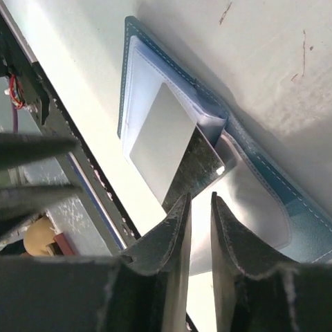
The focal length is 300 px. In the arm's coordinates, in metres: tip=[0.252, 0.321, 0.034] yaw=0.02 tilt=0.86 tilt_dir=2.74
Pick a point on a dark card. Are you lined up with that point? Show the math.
Dark card: pixel (195, 173)
Going straight down, the gripper lands at: (217, 189)
Offset right in the picture: about -0.013 m
Offset up in the picture: about 0.006 m
Picture right, in the arm's axes = (cos(yaw), sin(yaw)) = (cos(0.02), sin(0.02)) = (1.000, 0.020)
Picture up, in the arm's axes = (-sin(yaw), cos(yaw)) = (-0.020, 1.000)
Move = offset right * picture right + offset up * picture up = -0.013 * (1.000, 0.020) + 0.006 * (-0.020, 1.000) = (-0.013, 0.006) m
Goal = tip + move = (0.252, 0.321) + (-0.013, 0.006) = (0.239, 0.327) m
Distance to move = sqrt((-0.013)^2 + 0.006^2) = 0.014 m
Lined up (within 0.02 m)? 0.014 < 0.02, so yes
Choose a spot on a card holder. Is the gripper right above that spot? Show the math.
Card holder: pixel (316, 235)
Going straight down, the gripper lands at: (217, 189)
Offset right in the picture: about 0.054 m
Offset up in the picture: about 0.004 m
Picture right, in the arm's axes = (cos(yaw), sin(yaw)) = (cos(0.02), sin(0.02)) = (1.000, 0.020)
Picture up, in the arm's axes = (-sin(yaw), cos(yaw)) = (-0.020, 1.000)
Move = offset right * picture right + offset up * picture up = 0.054 * (1.000, 0.020) + 0.004 * (-0.020, 1.000) = (0.054, 0.005) m
Goal = tip + move = (0.252, 0.321) + (0.054, 0.005) = (0.306, 0.326) m
Distance to move = sqrt(0.054^2 + 0.005^2) = 0.054 m
Lined up (within 0.02 m)? 0.054 >= 0.02, so no
